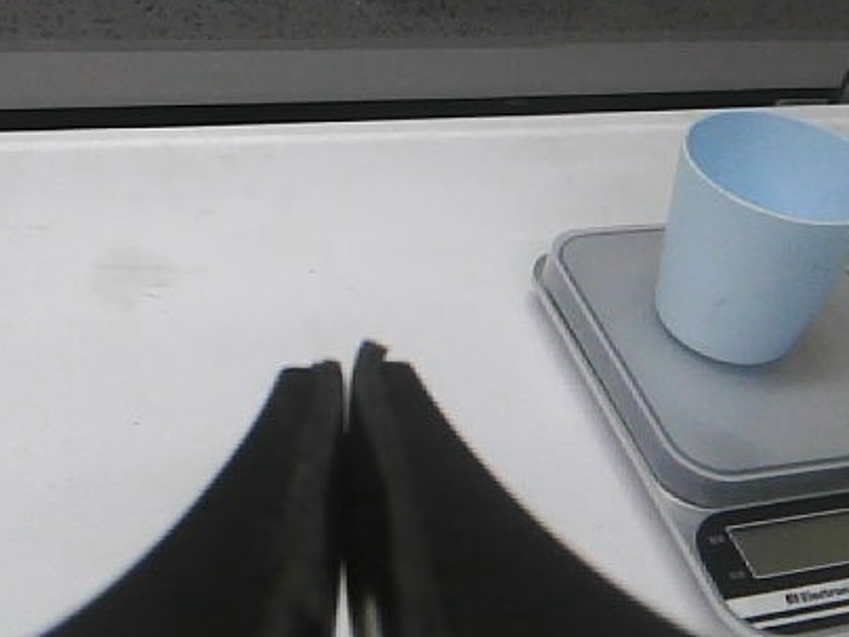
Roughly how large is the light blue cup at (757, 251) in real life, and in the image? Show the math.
Real size ≈ 10.0 cm
Endpoints: (721, 361), (802, 119)
Size in pixels = √((802 - 721)² + (361 - 119)²) = 255 px
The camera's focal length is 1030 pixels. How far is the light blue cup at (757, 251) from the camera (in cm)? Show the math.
Depth = focal length × real size / size in pixels = 1030 × 10.0 / 255 = 40.4 cm
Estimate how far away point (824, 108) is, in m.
0.680
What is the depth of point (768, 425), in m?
0.392
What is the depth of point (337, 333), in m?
0.470
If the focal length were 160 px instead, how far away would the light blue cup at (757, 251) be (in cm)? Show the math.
Depth = focal length × real size / size in pixels = 160 × 10.0 / 255 = 6.3 cm
